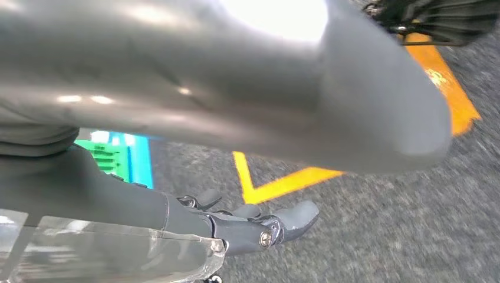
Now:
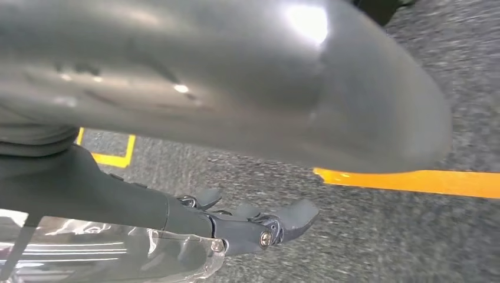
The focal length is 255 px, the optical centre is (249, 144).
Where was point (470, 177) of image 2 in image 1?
out of view
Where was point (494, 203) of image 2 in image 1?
out of view
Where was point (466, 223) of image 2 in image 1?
out of view
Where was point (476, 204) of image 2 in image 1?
out of view
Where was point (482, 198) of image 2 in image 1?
out of view
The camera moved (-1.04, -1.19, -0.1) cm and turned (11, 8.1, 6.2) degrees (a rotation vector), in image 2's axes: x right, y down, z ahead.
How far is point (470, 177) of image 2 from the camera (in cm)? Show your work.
In image 1: out of view, so can't triangulate
Depth by eye ≈ 29.9 cm
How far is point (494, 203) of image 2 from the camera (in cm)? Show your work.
In image 1: out of view, so can't triangulate
Depth by eye ≈ 28.3 cm
